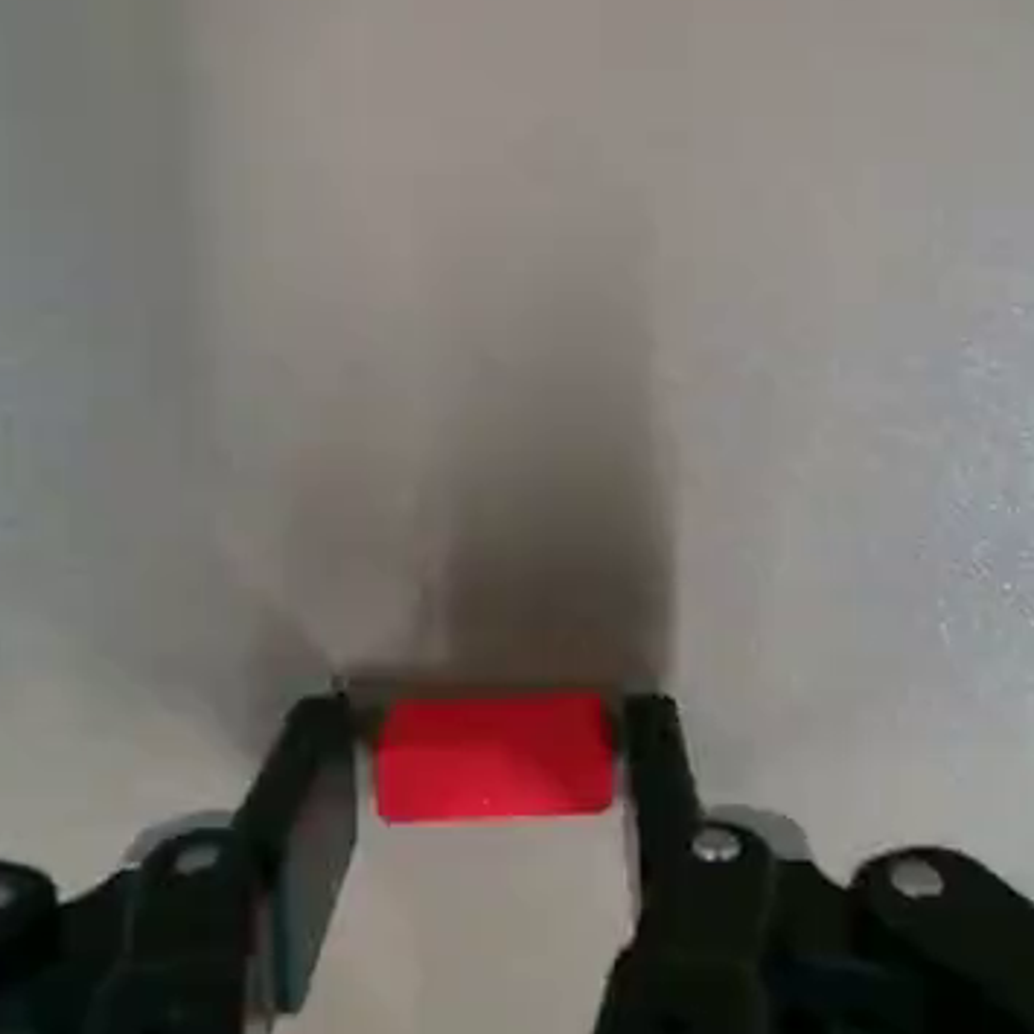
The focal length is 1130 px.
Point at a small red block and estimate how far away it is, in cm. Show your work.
Position in the image: (517, 755)
Endpoints: (490, 696), (496, 818)
Size in the image = sqrt((496 - 490)^2 + (818 - 696)^2) = 122 px
Actual size ≈ 1.5 cm
Depth = focal length * actual size / size in the image = 1130 * 1.5 / 122 = 13.9 cm
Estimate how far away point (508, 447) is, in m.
0.148
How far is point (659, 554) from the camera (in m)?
0.150
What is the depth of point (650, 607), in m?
0.152
